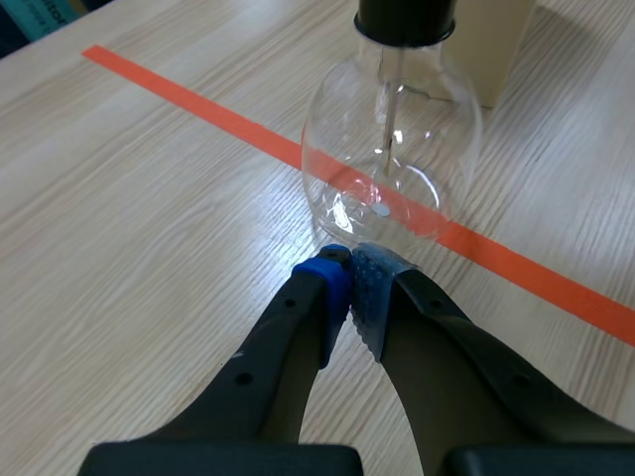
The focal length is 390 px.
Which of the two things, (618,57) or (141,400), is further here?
(618,57)

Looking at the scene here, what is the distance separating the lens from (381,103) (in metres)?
0.17

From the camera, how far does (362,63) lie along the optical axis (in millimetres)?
160

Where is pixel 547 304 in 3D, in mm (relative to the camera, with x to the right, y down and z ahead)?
(122, 32, 208)

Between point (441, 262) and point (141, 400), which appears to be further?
point (441, 262)

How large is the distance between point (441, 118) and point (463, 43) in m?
0.13

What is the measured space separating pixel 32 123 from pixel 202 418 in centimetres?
36.5

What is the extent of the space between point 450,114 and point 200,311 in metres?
0.17

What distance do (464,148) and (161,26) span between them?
1.165 feet

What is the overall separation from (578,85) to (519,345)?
0.752ft

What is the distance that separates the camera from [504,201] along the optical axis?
0.25 metres

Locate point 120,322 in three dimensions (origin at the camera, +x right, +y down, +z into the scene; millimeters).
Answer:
(-113, 43, 218)

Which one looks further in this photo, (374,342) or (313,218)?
(313,218)

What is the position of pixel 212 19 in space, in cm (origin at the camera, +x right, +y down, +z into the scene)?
(-11.0, -23.1, 39.3)

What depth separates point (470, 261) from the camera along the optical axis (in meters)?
0.23

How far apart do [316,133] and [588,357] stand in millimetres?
175

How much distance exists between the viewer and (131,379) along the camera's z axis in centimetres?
20.0

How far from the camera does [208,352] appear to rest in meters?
0.20

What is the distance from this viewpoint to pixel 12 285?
0.776 ft

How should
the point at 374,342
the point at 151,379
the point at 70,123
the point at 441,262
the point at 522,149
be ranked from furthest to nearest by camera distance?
the point at 70,123, the point at 522,149, the point at 441,262, the point at 151,379, the point at 374,342

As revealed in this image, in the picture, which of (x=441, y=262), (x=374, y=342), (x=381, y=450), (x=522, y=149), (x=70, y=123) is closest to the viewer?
(x=374, y=342)

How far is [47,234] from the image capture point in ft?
0.84

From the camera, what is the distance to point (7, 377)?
20.5cm
